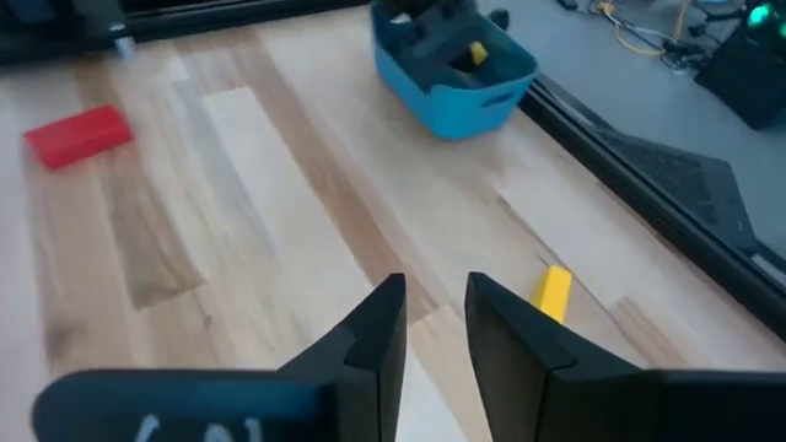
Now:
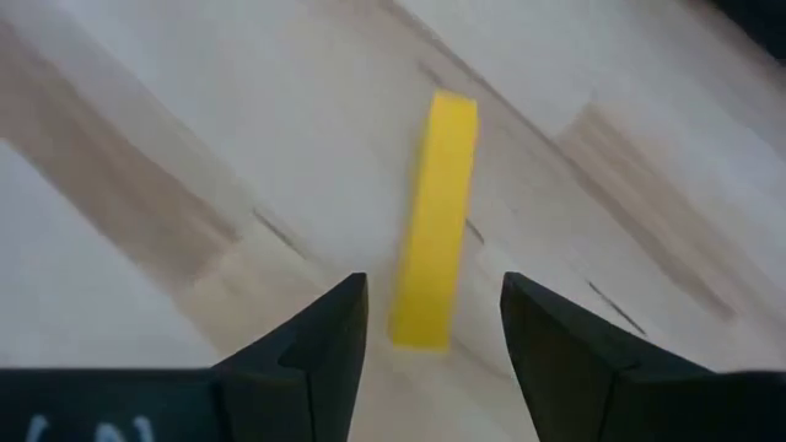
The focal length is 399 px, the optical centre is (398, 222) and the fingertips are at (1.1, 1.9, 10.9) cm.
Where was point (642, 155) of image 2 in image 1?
[657, 328]
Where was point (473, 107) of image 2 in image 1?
[569, 275]
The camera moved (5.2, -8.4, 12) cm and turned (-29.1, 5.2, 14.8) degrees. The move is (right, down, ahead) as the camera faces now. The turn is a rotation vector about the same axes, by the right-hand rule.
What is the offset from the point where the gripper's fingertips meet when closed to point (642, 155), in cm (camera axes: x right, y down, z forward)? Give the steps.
In image 1: (657, 328)
Lens distortion: small
With the camera's turn undone = (657, 328) rotated by (29.1, -5.2, -14.8) degrees = (608, 58)
Disparity in y = 58 − 155 = -97 px
Pixels from centre = 58 − 222 = -164 px
Depth = (focal length × move down − pixels from centre × move ahead) ÷ disparity = (399 × (-8.4) − (-164) × 12) ÷ (-97) = (-3351.6 − (-1968)) ÷ (-97) = -1383.6 ÷ (-97) = 14.3 cm
Right of the camera = (x − centre x) × depth ÷ focal length = (642 − 398) × 14.3 ÷ 399 = 8.7 cm
Down from the camera = (y − centre y) × depth ÷ focal length = (155 − 222) × 14.3 ÷ 399 = -2.4 cm
Offset = (right, down, depth) − fingertips = (8.7, -2.4, 14.3) − (1.1, 1.9, 10.9) = (7.6, -4.3, 3.4) cm
Is that point where the fingertips would close? no
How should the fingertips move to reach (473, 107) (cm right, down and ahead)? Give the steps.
In image 1: (569, 275)
Lens distortion: small
With the camera's turn undone = (569, 275) rotated by (29.1, -5.2, -14.8) degrees = (522, 23)
Disparity in y = 23 − 107 = -84 px
Pixels from centre = 23 − 222 = -199 px
Depth = (focal length × move down − pixels from centre × move ahead) ÷ disparity = (399 × (-8.4) − (-199) × 12) ÷ (-84) = (-3351.6 − (-2388)) ÷ (-84) = -963.6 ÷ (-84) = 11.5 cm
Right of the camera = (x − centre x) × depth ÷ focal length = (473 − 398) × 11.5 ÷ 399 = 2.2 cm
Down from the camera = (y − centre y) × depth ÷ focal length = (107 − 222) × 11.5 ÷ 399 = -3.3 cm
Offset = (right, down, depth) − fingertips = (2.2, -3.3, 11.5) − (1.1, 1.9, 10.9) = (1.1, -5.2, 0.6) cm
Is that point where the fingertips would close? no
